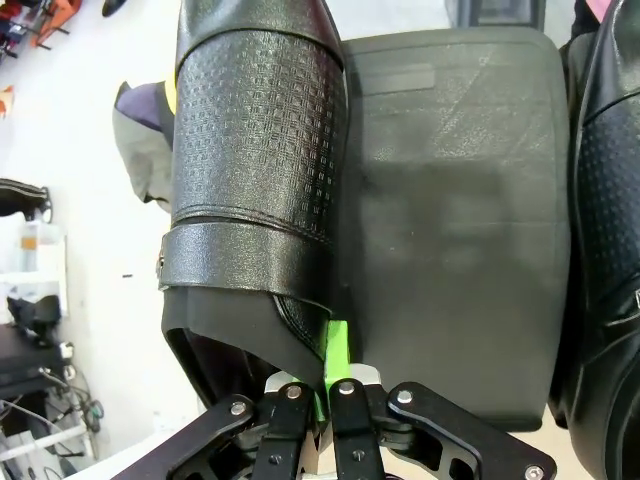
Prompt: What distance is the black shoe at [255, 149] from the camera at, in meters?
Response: 0.11 m

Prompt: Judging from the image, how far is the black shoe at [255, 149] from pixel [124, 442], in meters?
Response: 2.40 m

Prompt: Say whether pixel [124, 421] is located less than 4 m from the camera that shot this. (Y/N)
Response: Y

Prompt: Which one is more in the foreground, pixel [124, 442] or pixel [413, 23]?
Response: Pixel [413, 23]

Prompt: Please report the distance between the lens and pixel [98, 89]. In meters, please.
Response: 1.85 m

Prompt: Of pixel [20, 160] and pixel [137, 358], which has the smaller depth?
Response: Pixel [137, 358]

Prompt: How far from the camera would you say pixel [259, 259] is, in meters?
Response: 0.11 m

